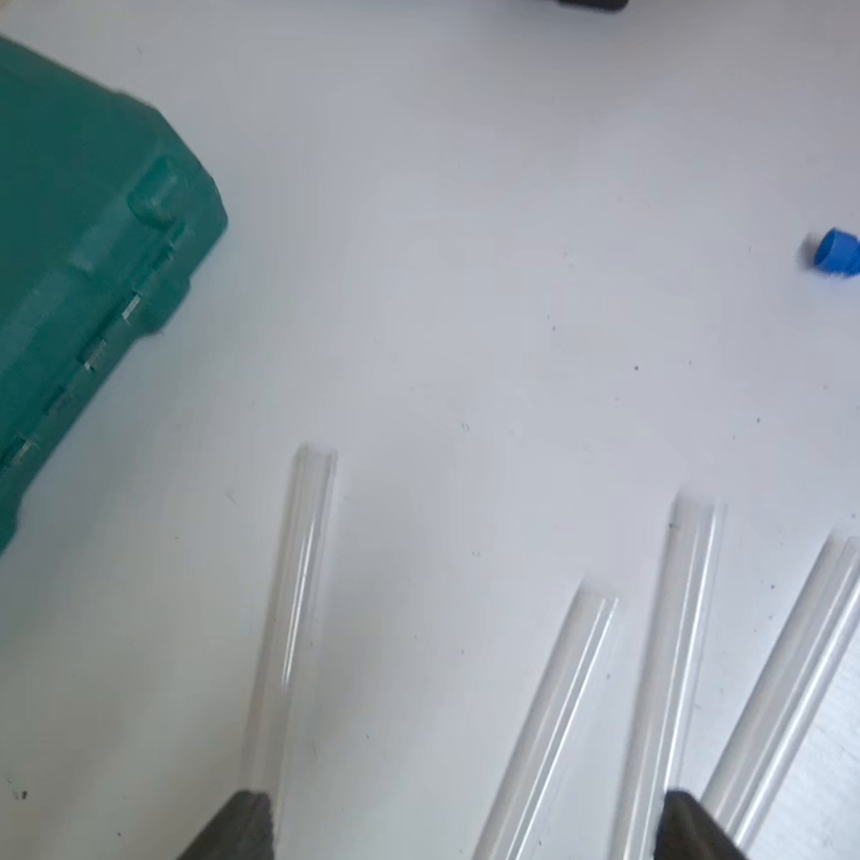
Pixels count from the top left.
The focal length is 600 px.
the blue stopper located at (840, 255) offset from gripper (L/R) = right 165 mm
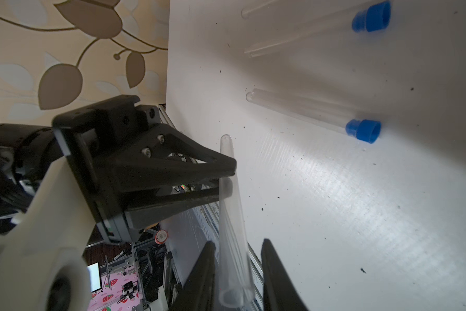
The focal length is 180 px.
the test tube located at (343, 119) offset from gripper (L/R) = right 95 mm
